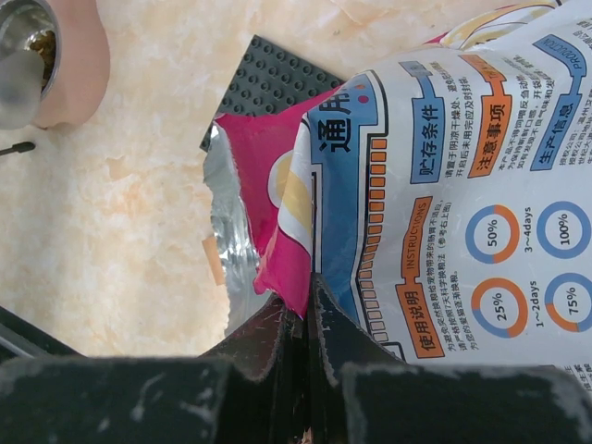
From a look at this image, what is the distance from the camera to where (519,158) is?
177 mm

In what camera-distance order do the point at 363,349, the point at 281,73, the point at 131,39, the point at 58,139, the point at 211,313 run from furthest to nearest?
the point at 58,139, the point at 131,39, the point at 211,313, the point at 281,73, the point at 363,349

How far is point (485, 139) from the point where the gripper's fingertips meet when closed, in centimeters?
9.7

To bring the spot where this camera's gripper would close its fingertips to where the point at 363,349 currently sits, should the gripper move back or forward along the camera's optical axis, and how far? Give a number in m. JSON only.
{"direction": "back", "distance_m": 0.069}

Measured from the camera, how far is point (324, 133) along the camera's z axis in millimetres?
140

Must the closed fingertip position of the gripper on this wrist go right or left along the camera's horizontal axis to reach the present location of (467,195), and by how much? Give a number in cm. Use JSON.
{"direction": "right", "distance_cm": 7.6}

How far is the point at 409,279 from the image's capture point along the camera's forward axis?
18.4 cm

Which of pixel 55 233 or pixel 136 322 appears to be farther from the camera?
pixel 55 233

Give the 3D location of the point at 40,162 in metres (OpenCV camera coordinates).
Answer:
(-0.333, -0.078, 0.534)

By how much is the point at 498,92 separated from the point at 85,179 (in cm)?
48.7

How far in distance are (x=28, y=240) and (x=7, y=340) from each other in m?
0.148

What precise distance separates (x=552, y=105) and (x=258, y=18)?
1.054 ft

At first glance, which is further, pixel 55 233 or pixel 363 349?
pixel 55 233

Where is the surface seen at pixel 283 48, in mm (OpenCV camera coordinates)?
(-12, -167, 387)

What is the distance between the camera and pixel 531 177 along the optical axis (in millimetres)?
182

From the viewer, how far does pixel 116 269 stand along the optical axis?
0.490 meters

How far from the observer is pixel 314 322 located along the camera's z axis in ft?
0.320

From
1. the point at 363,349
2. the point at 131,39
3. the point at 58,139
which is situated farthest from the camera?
the point at 58,139

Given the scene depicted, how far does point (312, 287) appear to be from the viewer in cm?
12.5

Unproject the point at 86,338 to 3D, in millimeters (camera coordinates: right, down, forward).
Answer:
(-264, 147, 514)

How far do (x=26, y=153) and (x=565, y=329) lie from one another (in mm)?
622

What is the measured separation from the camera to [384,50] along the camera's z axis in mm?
358

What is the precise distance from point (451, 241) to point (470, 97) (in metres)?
0.067

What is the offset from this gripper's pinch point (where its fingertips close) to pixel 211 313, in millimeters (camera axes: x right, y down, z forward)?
(-95, 78, 291)

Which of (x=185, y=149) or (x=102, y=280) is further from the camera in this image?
(x=102, y=280)

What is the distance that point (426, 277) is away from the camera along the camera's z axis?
0.186m

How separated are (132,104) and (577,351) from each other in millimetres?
477
